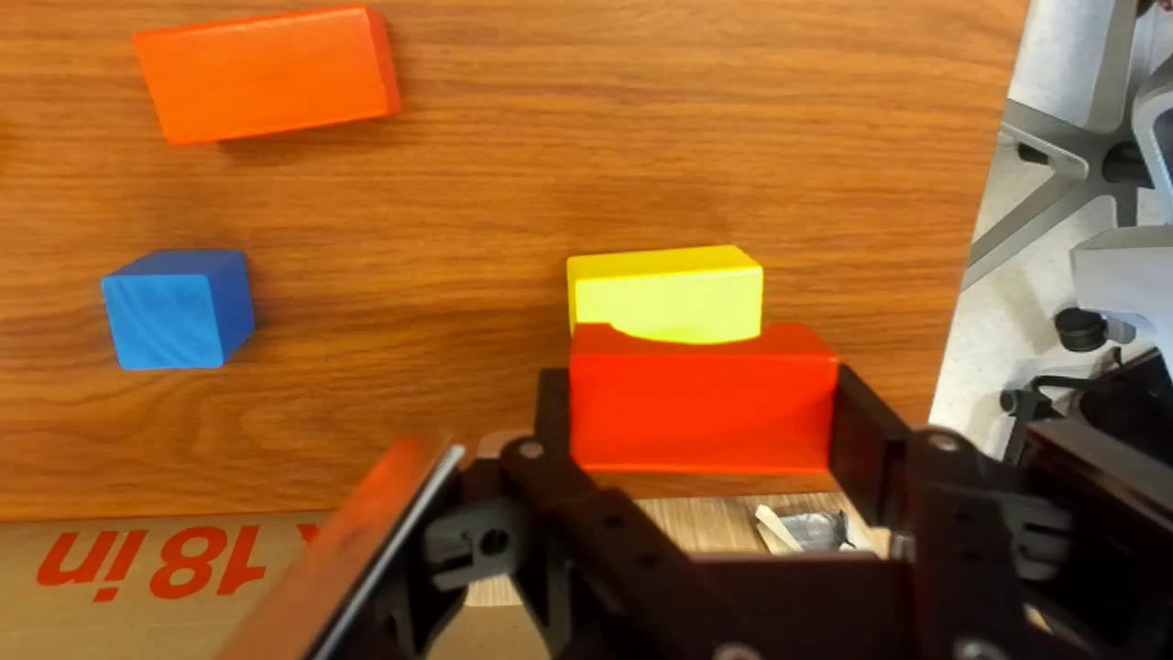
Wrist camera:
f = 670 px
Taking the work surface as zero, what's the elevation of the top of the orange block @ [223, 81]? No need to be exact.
Its top is 3 centimeters up.
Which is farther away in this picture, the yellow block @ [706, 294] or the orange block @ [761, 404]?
I'd go with the yellow block.
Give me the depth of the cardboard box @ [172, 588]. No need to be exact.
The cardboard box @ [172, 588] sits about 25 centimeters away.
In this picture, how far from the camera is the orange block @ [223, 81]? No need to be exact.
I'd estimate 18 centimeters.
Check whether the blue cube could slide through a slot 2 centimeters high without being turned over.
no
